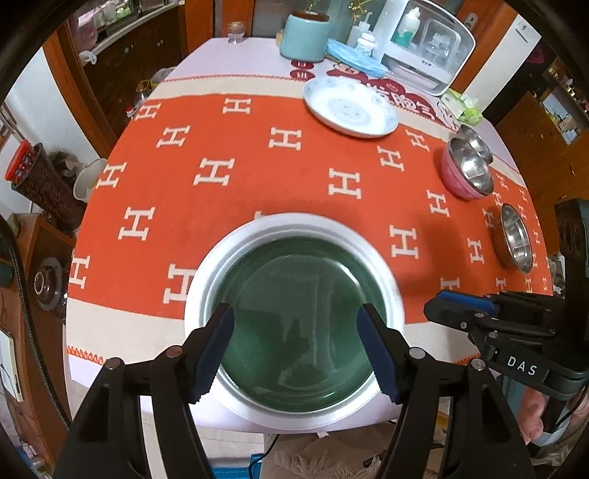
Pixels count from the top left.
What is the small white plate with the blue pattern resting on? The patterned tablecloth
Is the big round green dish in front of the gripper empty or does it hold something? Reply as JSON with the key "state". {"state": "empty"}
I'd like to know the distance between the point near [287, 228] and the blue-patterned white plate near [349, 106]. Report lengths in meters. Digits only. 0.289
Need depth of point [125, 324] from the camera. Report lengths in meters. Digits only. 0.190
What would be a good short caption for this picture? Robot gripper over a dining table
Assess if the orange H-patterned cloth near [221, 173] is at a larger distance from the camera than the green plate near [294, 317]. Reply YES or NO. YES
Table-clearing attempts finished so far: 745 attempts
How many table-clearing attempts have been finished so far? So far, 745 attempts have been finished.
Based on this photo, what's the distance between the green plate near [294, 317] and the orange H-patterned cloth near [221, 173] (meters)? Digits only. 0.195
